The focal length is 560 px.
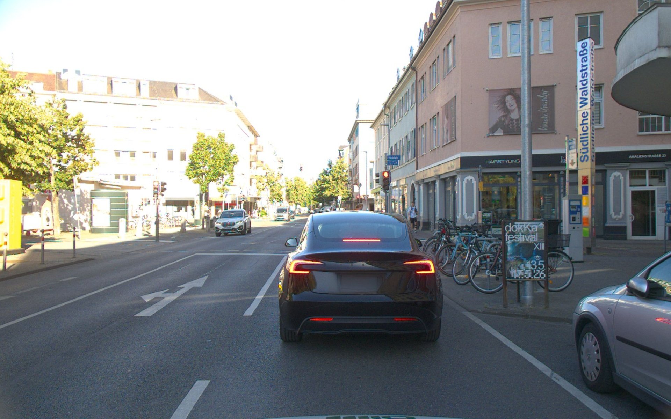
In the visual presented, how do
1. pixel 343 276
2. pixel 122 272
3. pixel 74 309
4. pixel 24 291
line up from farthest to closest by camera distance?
pixel 122 272
pixel 24 291
pixel 74 309
pixel 343 276

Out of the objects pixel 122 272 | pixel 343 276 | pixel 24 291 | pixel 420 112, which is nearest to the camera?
pixel 343 276

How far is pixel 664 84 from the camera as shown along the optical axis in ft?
35.7

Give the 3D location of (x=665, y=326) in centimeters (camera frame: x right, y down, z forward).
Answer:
(219, 77, 382)

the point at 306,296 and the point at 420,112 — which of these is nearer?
the point at 306,296

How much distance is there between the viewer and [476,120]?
89.4 feet

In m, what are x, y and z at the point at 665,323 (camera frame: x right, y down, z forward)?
(2.19, 0.76, 3.81)

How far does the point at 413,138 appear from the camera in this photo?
1661 inches

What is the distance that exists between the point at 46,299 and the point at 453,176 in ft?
76.6

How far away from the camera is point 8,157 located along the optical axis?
20.3m

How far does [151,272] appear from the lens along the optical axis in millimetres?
13994

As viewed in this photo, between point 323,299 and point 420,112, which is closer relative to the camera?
point 323,299

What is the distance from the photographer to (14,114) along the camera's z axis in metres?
20.6

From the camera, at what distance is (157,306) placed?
874cm

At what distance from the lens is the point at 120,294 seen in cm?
1026

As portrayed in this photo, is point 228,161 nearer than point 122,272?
No

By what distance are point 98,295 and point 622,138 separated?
23.0 metres

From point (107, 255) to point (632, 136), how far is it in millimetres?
22352

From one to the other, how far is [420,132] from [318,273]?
111 feet

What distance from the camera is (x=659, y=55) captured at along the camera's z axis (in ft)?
28.7

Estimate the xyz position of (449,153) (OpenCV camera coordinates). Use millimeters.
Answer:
(5802, -2673, 30050)

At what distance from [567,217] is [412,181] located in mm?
27182

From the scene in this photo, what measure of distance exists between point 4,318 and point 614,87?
36.8ft
